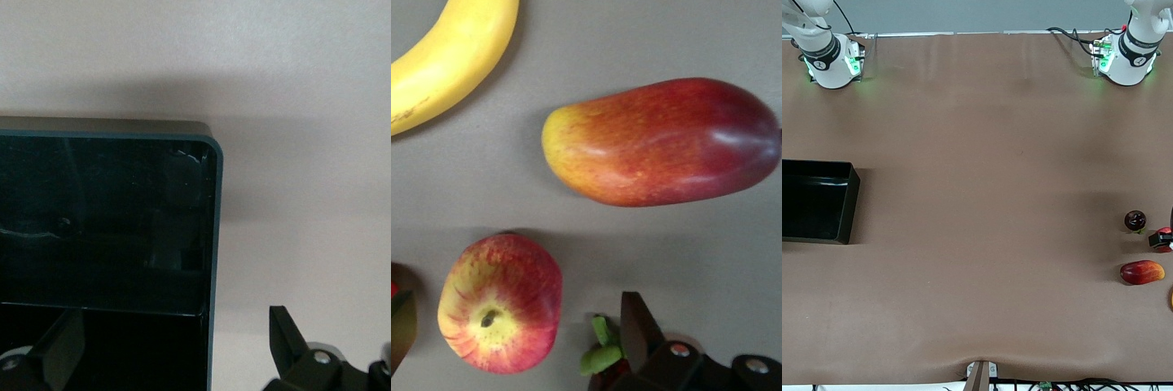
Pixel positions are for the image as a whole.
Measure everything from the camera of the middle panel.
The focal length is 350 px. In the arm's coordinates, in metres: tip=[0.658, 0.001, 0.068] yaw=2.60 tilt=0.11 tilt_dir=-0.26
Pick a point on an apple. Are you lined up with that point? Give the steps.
Apple: at (501, 301)
Going straight down, the gripper lands at: (522, 298)
Gap right in the picture ≈ -0.011 m
Gap up in the picture ≈ -0.002 m
Picture right, in the arm's axes = (cos(yaw), sin(yaw)) = (cos(2.60), sin(2.60)) = (-0.857, 0.516)
Picture up, in the arm's axes = (-sin(yaw), cos(yaw)) = (-0.516, -0.857)
Move = gap right × picture right + gap up × picture up = -0.011 × (-0.857, 0.516) + (-0.002) × (-0.516, -0.857) = (0.010, -0.004) m
Target = tip + move = (0.658, 0.001) + (0.010, -0.004) = (0.668, -0.003) m
Distance to move = √(0.010² + (-0.004)²) = 0.011 m
Lined up (within 0.02 m)? 0.011 < 0.02, so yes
